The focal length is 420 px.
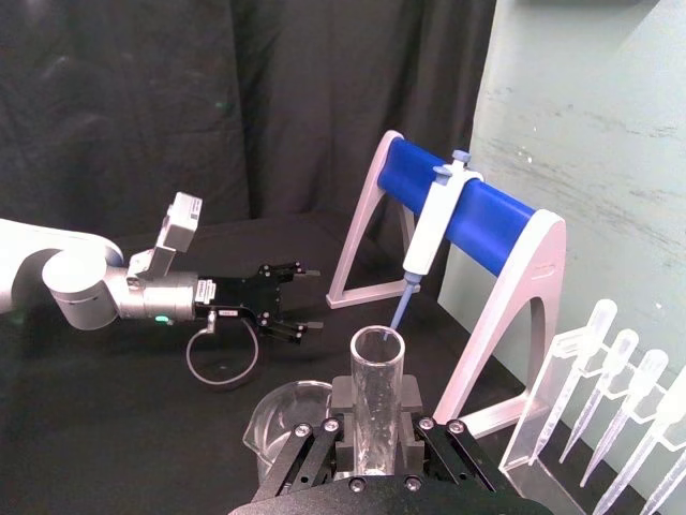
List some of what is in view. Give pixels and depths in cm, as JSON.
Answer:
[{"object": "test tube", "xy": [375, 392], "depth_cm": 13.6}]

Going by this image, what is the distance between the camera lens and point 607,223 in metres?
0.70

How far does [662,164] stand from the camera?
0.61m

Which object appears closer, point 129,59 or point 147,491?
point 147,491

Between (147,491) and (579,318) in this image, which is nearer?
(147,491)

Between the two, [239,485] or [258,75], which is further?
[258,75]

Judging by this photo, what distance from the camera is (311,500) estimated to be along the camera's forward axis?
10.1 centimetres

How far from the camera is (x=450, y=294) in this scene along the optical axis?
1.13 metres

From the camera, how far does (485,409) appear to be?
0.53 metres

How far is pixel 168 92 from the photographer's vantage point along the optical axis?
730 mm

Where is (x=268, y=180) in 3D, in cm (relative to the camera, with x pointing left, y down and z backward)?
(15.7, -16.6, -90.1)

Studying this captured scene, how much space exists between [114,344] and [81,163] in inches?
14.69

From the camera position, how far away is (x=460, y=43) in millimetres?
810

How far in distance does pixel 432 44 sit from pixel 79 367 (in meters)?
0.81

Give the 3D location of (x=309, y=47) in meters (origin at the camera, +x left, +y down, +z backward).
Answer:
(0.062, -0.393, -0.784)

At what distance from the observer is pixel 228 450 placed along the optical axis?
0.45 meters

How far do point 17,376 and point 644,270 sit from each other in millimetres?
895

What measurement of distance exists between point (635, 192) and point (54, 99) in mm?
942
